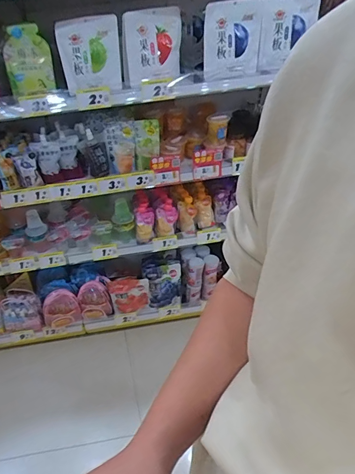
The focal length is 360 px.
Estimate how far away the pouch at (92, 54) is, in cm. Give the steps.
Opposite edges: (86, 16), (93, 88)
Actual size ~ 22.1 cm
Apparent size = sqrt((93 - 86)**2 + (88 - 16)**2) = 72 px
Distance from the camera = focal length * actual size / apparent size = 360 * 22.1 / 72 = 110.5 cm
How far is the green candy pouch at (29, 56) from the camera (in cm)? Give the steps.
Opposite edges: (21, 24), (33, 95)
Actual size ~ 21.3 cm
Apparent size = sqrt((33 - 21)**2 + (95 - 24)**2) = 72 px
Distance from the camera = focal length * actual size / apparent size = 360 * 21.3 / 72 = 106.5 cm
